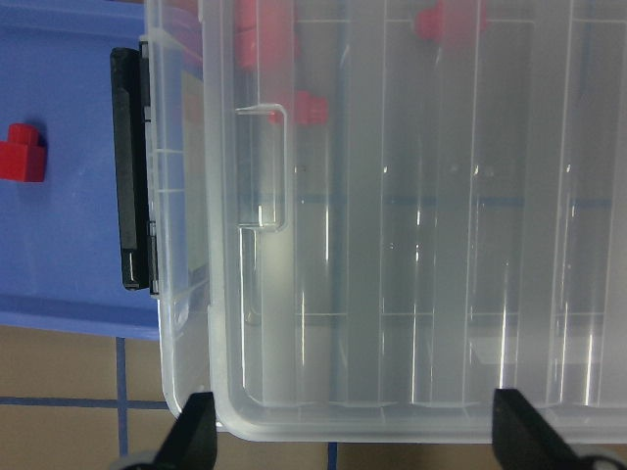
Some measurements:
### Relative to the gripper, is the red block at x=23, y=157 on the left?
Yes.

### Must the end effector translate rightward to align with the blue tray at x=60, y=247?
No.

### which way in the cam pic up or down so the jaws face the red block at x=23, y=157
up

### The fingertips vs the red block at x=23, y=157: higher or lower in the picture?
Lower.

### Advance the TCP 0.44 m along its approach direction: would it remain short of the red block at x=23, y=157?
No.

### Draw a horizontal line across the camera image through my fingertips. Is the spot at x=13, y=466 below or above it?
Below.

